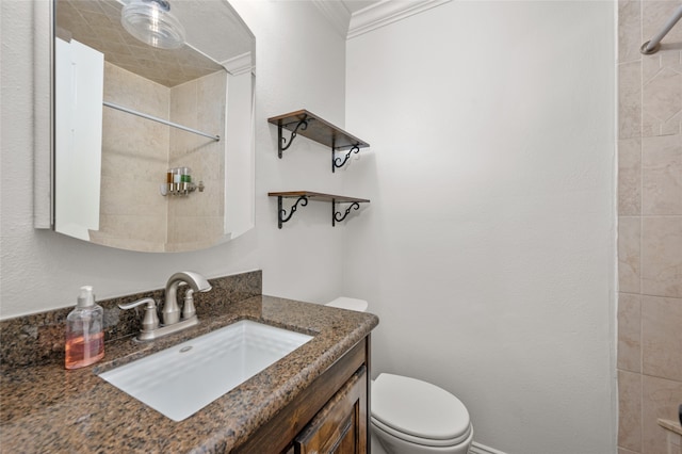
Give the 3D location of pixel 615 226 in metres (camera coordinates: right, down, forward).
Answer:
(1.15, 0.00, 1.17)

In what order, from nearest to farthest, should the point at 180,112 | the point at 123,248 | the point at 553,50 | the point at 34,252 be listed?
1. the point at 34,252
2. the point at 123,248
3. the point at 180,112
4. the point at 553,50

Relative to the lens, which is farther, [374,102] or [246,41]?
[374,102]

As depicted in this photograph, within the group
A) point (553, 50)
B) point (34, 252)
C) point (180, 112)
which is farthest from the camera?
point (553, 50)

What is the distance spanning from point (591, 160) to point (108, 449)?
5.66 ft

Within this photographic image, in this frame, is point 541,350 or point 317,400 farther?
point 541,350

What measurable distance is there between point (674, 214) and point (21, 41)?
204 centimetres

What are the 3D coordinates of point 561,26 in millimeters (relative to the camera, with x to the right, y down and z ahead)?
(985, -899, 1248)

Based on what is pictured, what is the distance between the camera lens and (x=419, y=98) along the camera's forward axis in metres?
1.56

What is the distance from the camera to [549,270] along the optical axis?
127 centimetres

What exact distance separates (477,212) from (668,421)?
1046 mm

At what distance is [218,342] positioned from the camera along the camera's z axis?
835mm

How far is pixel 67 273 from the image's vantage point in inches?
25.7

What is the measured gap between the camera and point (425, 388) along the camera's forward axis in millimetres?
1340

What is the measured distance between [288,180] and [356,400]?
946 millimetres

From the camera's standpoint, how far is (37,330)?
600 millimetres

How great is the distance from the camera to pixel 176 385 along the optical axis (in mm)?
698

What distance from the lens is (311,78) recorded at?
151 cm

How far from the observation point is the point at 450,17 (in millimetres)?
1482

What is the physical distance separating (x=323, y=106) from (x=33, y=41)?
1179 mm

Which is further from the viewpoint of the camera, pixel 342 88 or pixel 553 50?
pixel 342 88

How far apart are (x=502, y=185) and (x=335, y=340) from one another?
1147mm

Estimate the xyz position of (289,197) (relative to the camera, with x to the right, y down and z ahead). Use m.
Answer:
(-0.25, -0.14, 1.33)
